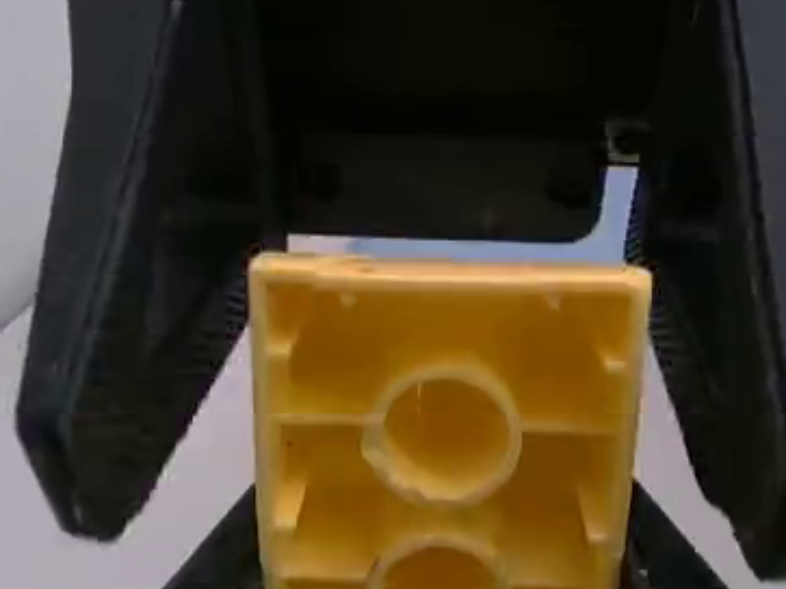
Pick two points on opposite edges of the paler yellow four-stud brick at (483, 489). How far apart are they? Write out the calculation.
Actual size: about 3.1 cm
Edge pixels: (258, 489), (629, 489)
Size in pixels = 629 - 258 = 371 px
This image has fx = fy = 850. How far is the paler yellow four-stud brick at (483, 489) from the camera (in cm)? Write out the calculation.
Distance from the camera = focal length * actual size / size in pixels = 850 * 3.1 / 371 = 7.1 cm
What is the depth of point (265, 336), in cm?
6.6
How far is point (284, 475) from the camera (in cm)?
7.1
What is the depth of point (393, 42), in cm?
11.8
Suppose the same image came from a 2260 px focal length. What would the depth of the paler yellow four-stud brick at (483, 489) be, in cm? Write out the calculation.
Distance from the camera = focal length * actual size / size in pixels = 2260 * 3.1 / 371 = 18.9 cm
